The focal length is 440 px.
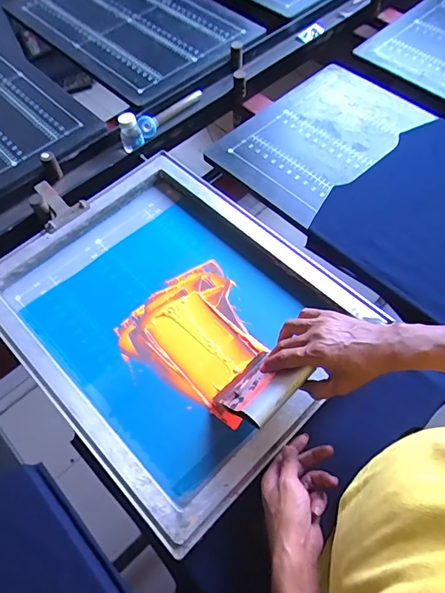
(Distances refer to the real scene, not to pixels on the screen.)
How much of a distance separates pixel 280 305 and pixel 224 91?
0.496 m

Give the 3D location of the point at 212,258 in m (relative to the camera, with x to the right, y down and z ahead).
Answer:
(-0.017, -0.061, 0.716)

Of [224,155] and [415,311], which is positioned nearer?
[415,311]

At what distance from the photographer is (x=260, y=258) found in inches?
27.26

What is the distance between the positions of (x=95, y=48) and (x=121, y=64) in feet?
0.298

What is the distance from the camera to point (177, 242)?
2.400ft

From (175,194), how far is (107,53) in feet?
1.535

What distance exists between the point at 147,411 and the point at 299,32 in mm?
893

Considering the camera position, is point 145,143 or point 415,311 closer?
point 415,311

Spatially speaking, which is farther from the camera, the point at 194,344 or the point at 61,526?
the point at 194,344

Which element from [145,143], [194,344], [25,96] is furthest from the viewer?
[25,96]

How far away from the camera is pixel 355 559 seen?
0.364 m

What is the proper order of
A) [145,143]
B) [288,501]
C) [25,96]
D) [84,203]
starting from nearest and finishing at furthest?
[288,501], [84,203], [145,143], [25,96]

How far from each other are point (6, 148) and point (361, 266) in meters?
0.711

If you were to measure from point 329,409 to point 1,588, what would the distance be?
1.512 ft

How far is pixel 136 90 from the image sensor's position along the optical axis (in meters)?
0.933

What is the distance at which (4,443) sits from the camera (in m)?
0.581

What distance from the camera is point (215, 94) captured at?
900 millimetres

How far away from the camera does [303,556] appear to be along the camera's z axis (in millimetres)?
434

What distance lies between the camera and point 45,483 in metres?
0.564

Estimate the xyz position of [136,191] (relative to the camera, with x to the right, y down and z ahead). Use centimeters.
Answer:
(-15.3, -18.6, 77.6)

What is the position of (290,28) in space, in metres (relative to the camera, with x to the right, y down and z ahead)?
(0.152, -0.602, 0.984)

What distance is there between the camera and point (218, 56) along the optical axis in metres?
0.952
